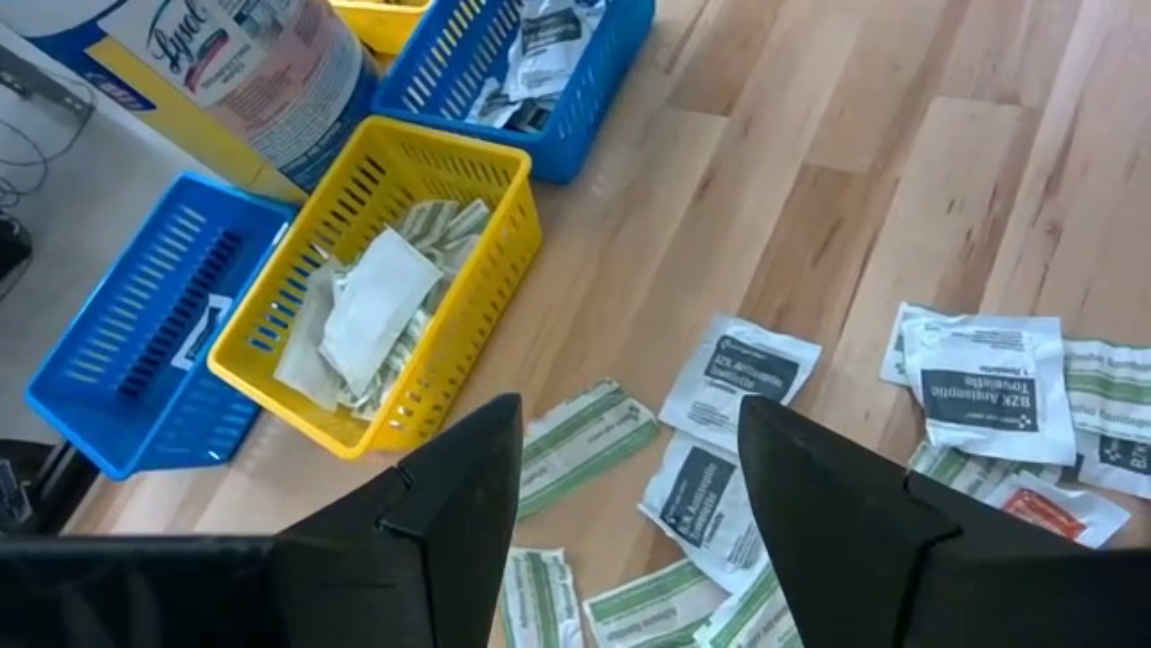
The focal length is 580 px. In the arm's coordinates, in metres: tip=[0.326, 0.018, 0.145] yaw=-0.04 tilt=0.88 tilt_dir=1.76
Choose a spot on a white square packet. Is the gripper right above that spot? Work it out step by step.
White square packet: pixel (749, 360)
Spot straight below the gripper: (704, 542)
Offset right in the image ≈ 0.027 m
Offset up in the image ≈ 0.071 m
Image right, in the arm's axes = (cos(yaw), sin(yaw)) = (cos(-0.04), sin(-0.04)) = (0.999, -0.040)
Image up, in the arm's axes = (-sin(yaw), cos(yaw)) = (0.040, 0.999)
Move = offset right * image right + offset up * image up = 0.027 * (0.999, -0.040) + 0.071 * (0.040, 0.999) = (0.030, 0.070) m
New position = tip + move = (0.326, 0.018) + (0.030, 0.070) = (0.356, 0.088) m
Distance to move = sqrt(0.030^2 + 0.070^2) = 0.076 m
Lined up (within 0.02 m)? 0.076 >= 0.02, so no
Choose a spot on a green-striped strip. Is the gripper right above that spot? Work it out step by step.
Green-striped strip: pixel (644, 432)
Spot straight below the gripper: (704, 542)
Offset right in the image ≈ -0.021 m
Offset up in the image ≈ 0.046 m
Image right, in the arm's axes = (cos(yaw), sin(yaw)) = (cos(-0.04), sin(-0.04)) = (0.999, -0.040)
Image up, in the arm's axes = (-sin(yaw), cos(yaw)) = (0.040, 0.999)
Move = offset right * image right + offset up * image up = -0.021 * (0.999, -0.040) + 0.046 * (0.040, 0.999) = (-0.019, 0.047) m
New position = tip + move = (0.326, 0.018) + (-0.019, 0.047) = (0.307, 0.065) m
Distance to move = sqrt((-0.019)^2 + 0.047^2) = 0.051 m
Lined up (within 0.02 m)? 0.051 >= 0.02, so no
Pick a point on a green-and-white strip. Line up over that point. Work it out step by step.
Green-and-white strip: pixel (601, 425)
Spot straight below the gripper: (704, 542)
Offset right in the image ≈ -0.039 m
Offset up in the image ≈ 0.050 m
Image right, in the arm's axes = (cos(yaw), sin(yaw)) = (cos(-0.04), sin(-0.04)) = (0.999, -0.040)
Image up, in the arm's axes = (-sin(yaw), cos(yaw)) = (0.040, 0.999)
Move = offset right * image right + offset up * image up = -0.039 * (0.999, -0.040) + 0.050 * (0.040, 0.999) = (-0.037, 0.052) m
New position = tip + move = (0.326, 0.018) + (-0.037, 0.052) = (0.289, 0.070) m
Distance to move = sqrt((-0.037)^2 + 0.052^2) = 0.064 m
Lined up to begin with (within 0.02 m)? 0.064 >= 0.02, so no
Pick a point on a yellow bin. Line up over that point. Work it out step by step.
Yellow bin: pixel (405, 162)
Spot straight below the gripper: (704, 542)
Offset right in the image ≈ -0.138 m
Offset up in the image ≈ 0.200 m
Image right, in the arm's axes = (cos(yaw), sin(yaw)) = (cos(-0.04), sin(-0.04)) = (0.999, -0.040)
Image up, in the arm's axes = (-sin(yaw), cos(yaw)) = (0.040, 0.999)
Move = offset right * image right + offset up * image up = -0.138 * (0.999, -0.040) + 0.200 * (0.040, 0.999) = (-0.130, 0.205) m
New position = tip + move = (0.326, 0.018) + (-0.130, 0.205) = (0.196, 0.223) m
Distance to move = sqrt((-0.130)^2 + 0.205^2) = 0.243 m
Lined up to begin with (within 0.02 m)? 0.243 >= 0.02, so no
